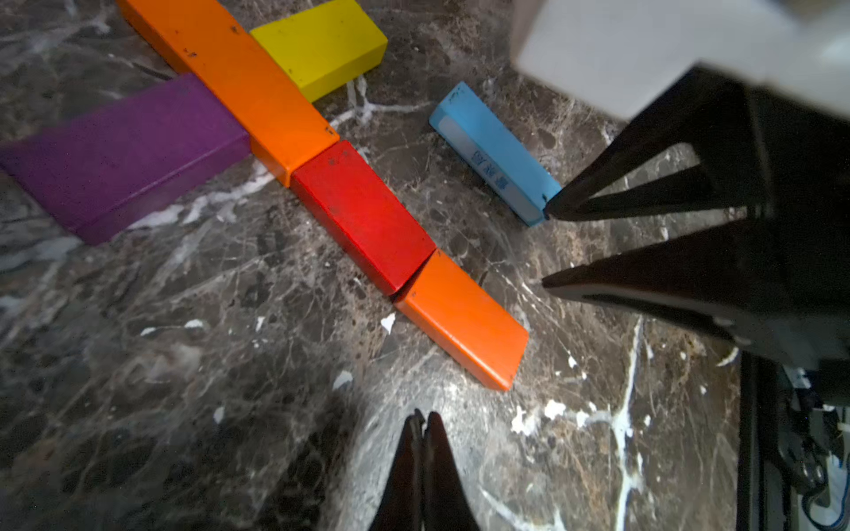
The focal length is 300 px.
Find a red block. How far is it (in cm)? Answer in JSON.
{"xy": [343, 192], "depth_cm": 12.3}
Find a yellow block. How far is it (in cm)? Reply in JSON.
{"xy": [326, 45], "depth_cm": 13.9}
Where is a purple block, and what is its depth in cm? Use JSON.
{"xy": [104, 168], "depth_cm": 9.2}
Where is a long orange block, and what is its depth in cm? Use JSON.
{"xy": [190, 30], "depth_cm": 11.4}
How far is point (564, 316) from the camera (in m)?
0.177
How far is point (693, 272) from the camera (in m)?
0.079
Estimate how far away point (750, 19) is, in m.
0.037
